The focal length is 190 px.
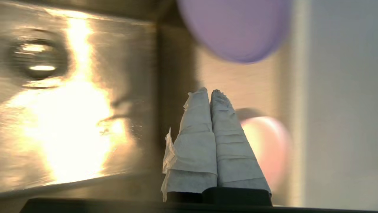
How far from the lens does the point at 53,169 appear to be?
0.418m

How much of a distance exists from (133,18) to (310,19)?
1.251 ft

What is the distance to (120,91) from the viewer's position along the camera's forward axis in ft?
1.549

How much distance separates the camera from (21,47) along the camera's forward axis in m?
0.389

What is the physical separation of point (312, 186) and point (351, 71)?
19.5 centimetres

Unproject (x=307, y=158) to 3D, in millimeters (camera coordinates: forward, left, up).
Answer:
(328, -207, -89)

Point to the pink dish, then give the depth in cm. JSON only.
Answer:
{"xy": [265, 148], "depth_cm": 34.1}

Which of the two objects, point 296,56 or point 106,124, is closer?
point 296,56

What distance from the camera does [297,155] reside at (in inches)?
13.27

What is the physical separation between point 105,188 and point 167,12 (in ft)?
1.399

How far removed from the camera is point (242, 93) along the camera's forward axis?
33.6 cm

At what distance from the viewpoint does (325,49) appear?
295 mm

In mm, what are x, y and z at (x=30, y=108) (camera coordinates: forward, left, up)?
(400, 340, -2)

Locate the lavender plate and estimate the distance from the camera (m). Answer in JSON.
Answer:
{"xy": [236, 30], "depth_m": 0.302}

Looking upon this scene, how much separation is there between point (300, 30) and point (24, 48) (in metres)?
0.542

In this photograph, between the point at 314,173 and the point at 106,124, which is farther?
the point at 106,124

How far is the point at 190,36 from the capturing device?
319 mm

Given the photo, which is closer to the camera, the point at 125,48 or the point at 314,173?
the point at 314,173

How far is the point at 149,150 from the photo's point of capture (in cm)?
50.1
